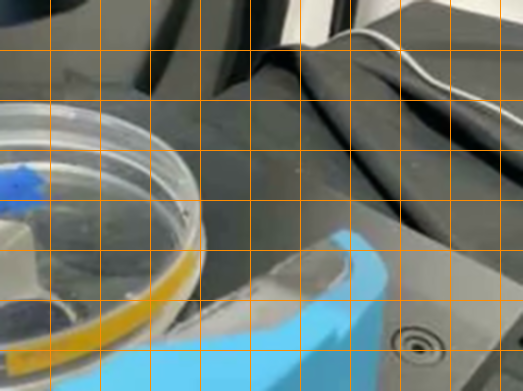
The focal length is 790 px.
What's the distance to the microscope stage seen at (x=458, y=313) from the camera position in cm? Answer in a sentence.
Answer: The microscope stage seen at (x=458, y=313) sits about 20.0 cm away.
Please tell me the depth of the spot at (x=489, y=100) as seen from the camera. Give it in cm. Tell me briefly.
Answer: 67.3 cm.
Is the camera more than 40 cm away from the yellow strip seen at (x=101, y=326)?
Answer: Nope
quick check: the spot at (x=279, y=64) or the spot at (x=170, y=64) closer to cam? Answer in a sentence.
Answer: The spot at (x=279, y=64) is the nearer one.
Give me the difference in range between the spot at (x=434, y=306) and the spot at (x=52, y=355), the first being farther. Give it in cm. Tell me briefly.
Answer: About 4.2 cm further away.
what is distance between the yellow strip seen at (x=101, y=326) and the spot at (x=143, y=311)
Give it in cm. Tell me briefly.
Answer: Estimated: 1.2 cm.
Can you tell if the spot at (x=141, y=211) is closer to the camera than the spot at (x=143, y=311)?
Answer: Nope
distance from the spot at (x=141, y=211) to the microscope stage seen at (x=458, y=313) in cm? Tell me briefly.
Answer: 8.5 cm
